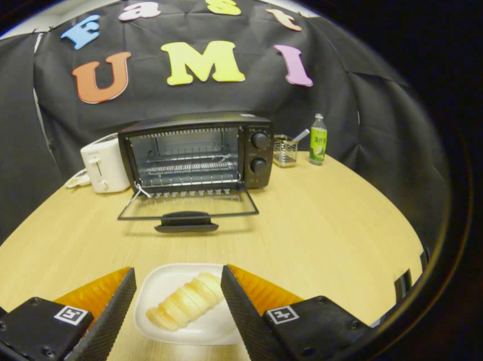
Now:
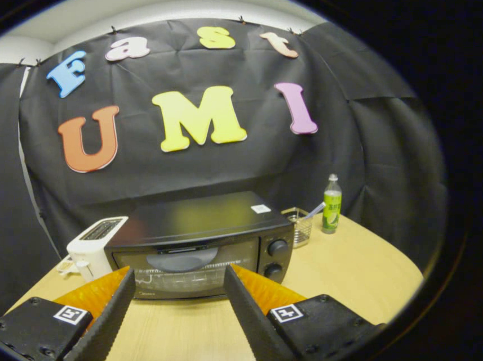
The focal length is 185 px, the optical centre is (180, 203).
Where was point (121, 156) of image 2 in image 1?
[131, 88]
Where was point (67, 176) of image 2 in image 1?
[79, 108]
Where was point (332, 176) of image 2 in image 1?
[318, 114]
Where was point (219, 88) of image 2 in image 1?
[222, 42]
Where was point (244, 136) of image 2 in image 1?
[242, 78]
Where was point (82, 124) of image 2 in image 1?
[96, 66]
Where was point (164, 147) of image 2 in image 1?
[170, 81]
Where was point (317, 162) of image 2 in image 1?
[311, 111]
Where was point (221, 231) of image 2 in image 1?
[211, 120]
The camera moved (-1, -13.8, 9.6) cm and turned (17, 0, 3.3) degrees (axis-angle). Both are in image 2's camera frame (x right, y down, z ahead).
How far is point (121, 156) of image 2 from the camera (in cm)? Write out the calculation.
Same point in image 1: (131, 88)
Lens distortion: too large to triangulate
Depth ≈ 72.0 cm
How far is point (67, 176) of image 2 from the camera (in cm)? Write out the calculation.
Same point in image 1: (79, 108)
Lens distortion: too large to triangulate
Depth ≈ 75.4 cm
